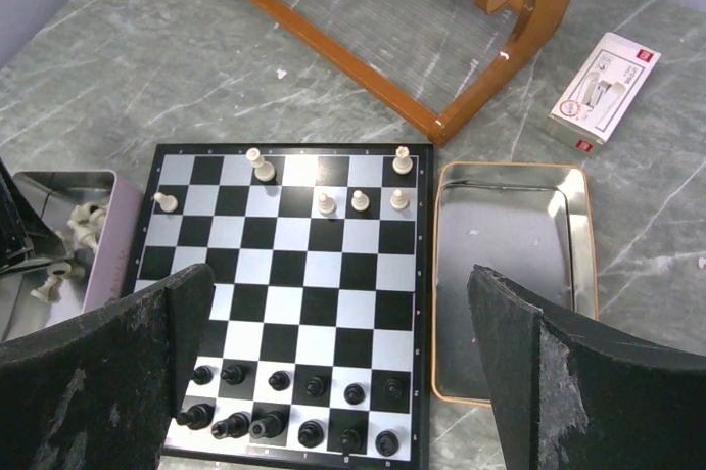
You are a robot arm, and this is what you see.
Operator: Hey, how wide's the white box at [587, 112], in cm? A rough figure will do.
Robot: Around 5 cm, I'd say.
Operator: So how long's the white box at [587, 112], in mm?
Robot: Probably 113 mm.
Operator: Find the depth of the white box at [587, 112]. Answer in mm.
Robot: It's 389 mm away.
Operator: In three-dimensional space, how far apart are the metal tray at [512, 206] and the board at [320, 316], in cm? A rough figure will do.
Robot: Roughly 20 cm in a straight line.
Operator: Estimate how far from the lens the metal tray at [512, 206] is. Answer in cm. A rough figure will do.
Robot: I'd estimate 40 cm.
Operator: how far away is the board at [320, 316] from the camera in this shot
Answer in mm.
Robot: Roughly 376 mm from the viewpoint.
